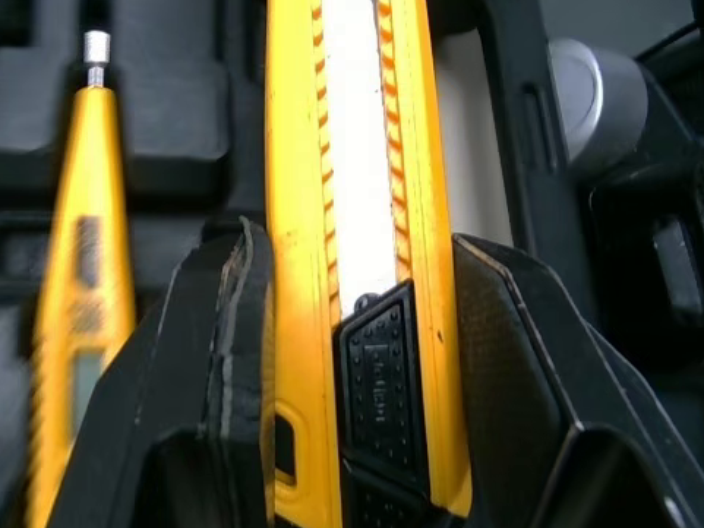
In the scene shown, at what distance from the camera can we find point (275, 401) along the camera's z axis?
0.09 m

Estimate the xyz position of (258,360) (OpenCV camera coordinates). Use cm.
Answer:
(-1.0, 1.1, 6.4)

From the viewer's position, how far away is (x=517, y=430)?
6.8cm

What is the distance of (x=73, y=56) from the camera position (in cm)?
11.9

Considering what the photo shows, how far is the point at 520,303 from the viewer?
0.07 m

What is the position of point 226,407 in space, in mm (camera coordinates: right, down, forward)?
(-13, 15, 59)

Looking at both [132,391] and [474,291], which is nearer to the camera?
[132,391]

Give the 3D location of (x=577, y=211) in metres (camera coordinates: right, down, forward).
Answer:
(0.061, -0.014, 0.160)

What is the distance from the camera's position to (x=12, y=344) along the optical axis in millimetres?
100

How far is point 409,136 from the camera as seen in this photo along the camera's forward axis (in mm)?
99

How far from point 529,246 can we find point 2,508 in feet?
0.41

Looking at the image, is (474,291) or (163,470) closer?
(163,470)

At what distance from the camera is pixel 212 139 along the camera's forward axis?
4.77 inches

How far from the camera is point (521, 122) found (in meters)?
0.16

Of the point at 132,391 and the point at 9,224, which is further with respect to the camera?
the point at 9,224

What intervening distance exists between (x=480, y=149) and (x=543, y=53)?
0.04m

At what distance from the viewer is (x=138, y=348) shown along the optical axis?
0.215 feet

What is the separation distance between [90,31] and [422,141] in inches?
3.17

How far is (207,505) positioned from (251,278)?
0.103ft

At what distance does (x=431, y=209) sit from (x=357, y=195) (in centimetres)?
1.2

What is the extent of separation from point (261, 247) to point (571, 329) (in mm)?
46
